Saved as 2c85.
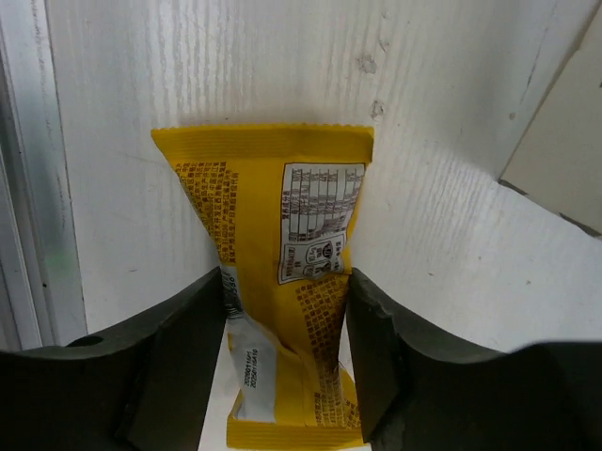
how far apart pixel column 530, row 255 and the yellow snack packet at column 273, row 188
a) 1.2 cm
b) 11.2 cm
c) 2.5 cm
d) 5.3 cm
b)
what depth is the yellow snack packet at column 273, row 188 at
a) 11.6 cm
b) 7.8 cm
a)
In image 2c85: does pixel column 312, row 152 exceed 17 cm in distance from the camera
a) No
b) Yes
a)
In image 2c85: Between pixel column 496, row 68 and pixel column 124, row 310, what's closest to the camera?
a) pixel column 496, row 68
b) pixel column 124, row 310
a)
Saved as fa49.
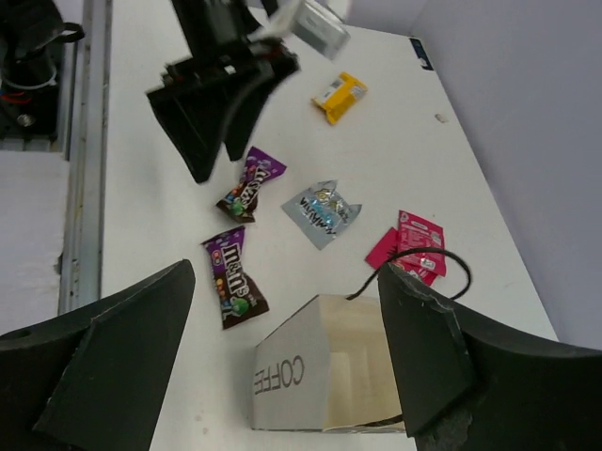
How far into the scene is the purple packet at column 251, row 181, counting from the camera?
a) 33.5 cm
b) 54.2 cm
b)
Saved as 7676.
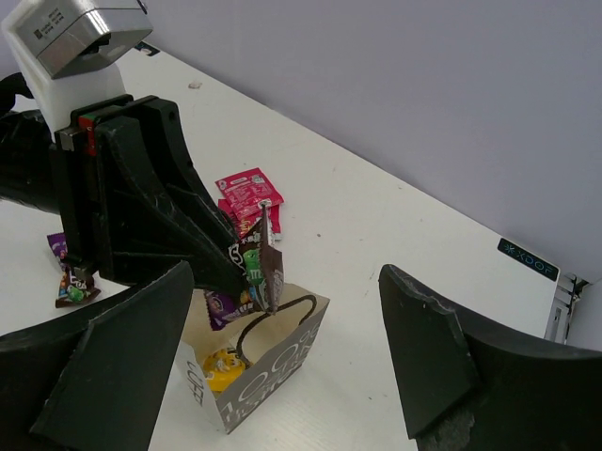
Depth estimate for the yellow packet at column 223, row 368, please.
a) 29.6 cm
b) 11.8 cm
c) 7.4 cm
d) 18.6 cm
a)
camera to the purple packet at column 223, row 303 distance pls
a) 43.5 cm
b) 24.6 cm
b)
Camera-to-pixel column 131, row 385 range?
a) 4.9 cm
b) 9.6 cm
b)
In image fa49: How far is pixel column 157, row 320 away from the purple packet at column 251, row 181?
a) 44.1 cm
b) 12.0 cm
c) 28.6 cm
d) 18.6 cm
a)
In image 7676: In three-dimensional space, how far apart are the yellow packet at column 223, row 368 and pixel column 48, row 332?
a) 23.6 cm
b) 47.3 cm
a)
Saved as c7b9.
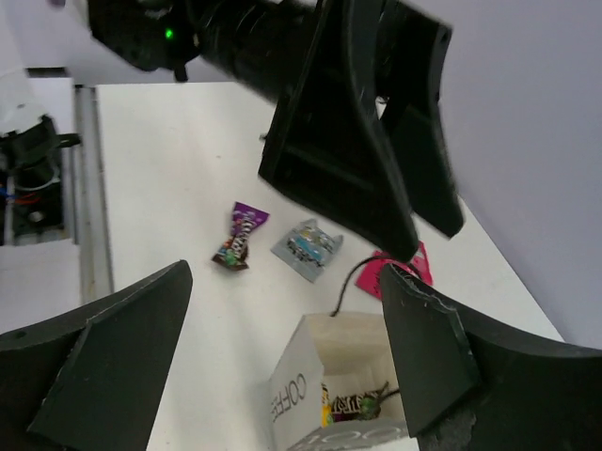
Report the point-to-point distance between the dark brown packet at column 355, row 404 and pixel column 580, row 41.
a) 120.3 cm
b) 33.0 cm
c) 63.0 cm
c)
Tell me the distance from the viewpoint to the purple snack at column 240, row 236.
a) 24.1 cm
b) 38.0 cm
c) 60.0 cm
c)
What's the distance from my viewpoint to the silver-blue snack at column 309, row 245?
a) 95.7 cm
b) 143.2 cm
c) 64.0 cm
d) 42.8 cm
c)
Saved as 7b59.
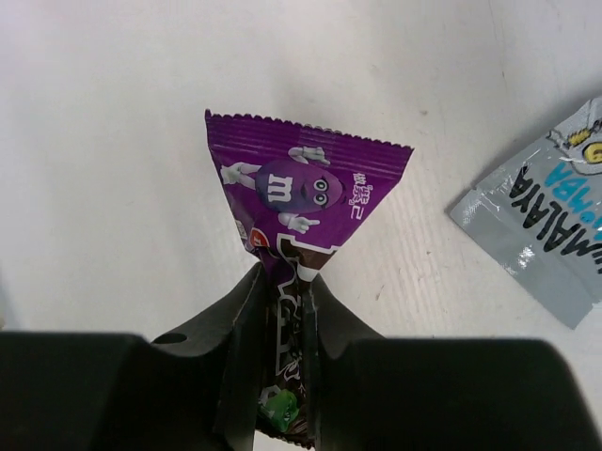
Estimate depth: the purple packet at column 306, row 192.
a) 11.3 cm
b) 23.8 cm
a)
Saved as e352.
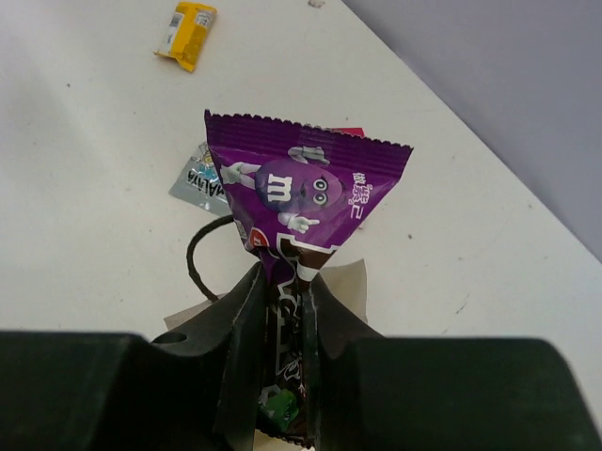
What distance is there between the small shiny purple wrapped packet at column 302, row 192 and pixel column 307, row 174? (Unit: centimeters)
0.6 cm
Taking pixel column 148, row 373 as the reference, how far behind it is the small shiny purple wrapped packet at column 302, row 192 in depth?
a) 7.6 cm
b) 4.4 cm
a)
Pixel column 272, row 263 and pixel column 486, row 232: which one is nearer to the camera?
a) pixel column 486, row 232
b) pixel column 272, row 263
b)
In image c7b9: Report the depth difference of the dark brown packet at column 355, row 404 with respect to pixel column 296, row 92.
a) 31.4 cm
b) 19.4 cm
a)
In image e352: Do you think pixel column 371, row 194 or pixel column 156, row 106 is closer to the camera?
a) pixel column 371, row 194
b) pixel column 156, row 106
a)
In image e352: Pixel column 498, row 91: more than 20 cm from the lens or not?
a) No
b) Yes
b)
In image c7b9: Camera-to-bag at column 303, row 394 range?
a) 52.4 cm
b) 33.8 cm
b)
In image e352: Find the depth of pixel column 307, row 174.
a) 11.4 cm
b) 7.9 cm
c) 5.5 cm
a)
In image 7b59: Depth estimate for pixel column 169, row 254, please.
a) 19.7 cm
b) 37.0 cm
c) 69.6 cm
a)
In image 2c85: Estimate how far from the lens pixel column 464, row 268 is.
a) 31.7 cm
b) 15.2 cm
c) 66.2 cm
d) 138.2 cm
b)
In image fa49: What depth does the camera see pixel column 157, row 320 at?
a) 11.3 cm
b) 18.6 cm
a)
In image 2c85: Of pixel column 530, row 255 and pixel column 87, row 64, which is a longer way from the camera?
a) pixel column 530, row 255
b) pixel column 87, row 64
a)
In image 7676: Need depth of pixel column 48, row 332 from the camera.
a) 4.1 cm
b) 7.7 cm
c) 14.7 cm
b)
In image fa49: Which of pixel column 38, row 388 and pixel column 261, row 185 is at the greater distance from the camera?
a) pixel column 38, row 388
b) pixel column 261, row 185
b)
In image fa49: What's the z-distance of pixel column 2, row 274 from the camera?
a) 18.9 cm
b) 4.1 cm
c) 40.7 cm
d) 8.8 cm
c)
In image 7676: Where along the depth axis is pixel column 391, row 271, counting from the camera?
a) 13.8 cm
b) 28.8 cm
a)
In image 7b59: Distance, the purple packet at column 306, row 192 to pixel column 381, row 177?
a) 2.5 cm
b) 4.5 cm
a)
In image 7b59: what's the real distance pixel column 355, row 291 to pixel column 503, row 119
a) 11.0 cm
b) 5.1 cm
a)
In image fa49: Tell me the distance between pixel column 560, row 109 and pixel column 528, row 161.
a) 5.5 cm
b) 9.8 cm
b)
